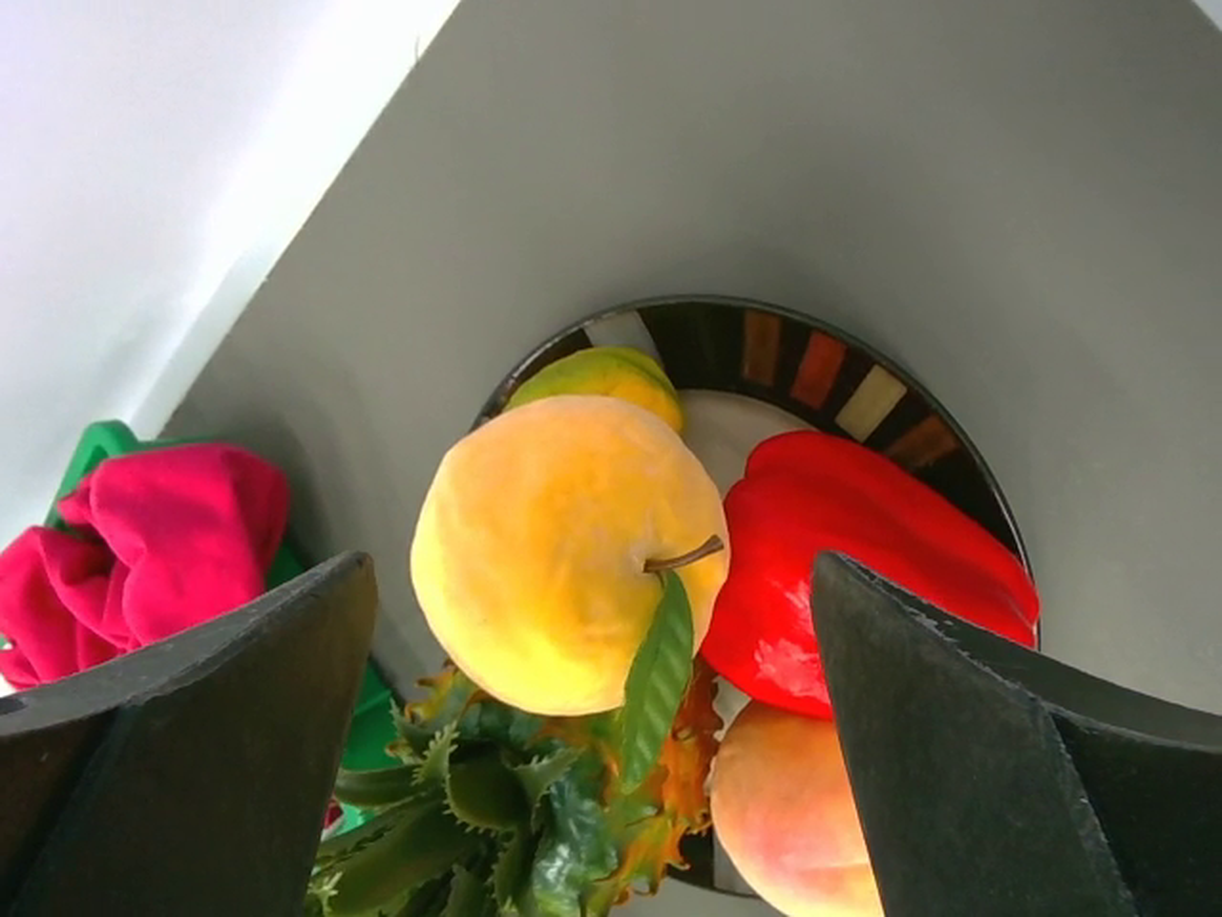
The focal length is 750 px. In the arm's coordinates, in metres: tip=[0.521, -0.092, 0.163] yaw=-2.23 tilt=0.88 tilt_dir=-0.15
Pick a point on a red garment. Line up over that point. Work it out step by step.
Red garment: pixel (172, 543)
Going straight down, the gripper lands at: (608, 559)
Gap right in the image ≈ -0.238 m
Gap up in the image ≈ -0.038 m, ignoring height (the point only appears above the landing spot because of the viewpoint)
Image right, in the arm's axes = (cos(yaw), sin(yaw)) = (cos(-2.23), sin(-2.23)) = (-0.612, -0.790)
Image up, in the arm's axes = (-sin(yaw), cos(yaw)) = (0.790, -0.612)
Move = gap right * image right + gap up * image up = -0.238 * (-0.612, -0.790) + (-0.038) * (0.790, -0.612) = (0.116, 0.211) m
Goal = tip + move = (0.521, -0.092) + (0.116, 0.211) = (0.637, 0.119) m
Length of the move = sqrt(0.116^2 + 0.211^2) = 0.241 m
Lined up to begin with (within 0.02 m)? 0.241 >= 0.02, so no
